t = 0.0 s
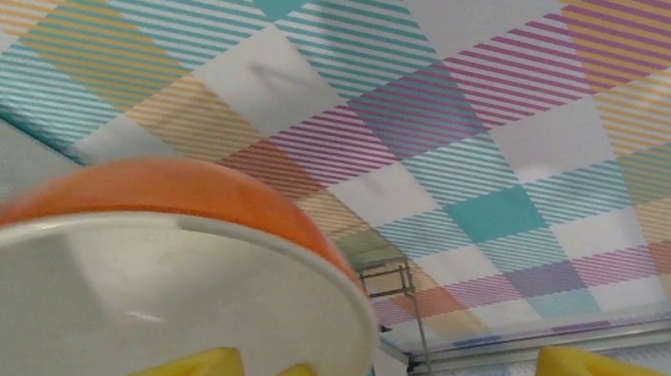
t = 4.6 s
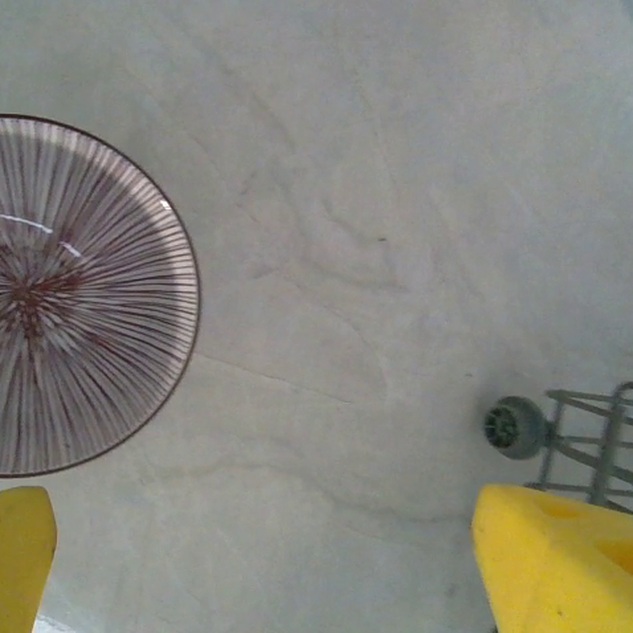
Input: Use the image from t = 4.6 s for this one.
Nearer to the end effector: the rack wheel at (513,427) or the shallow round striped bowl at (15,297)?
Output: The shallow round striped bowl
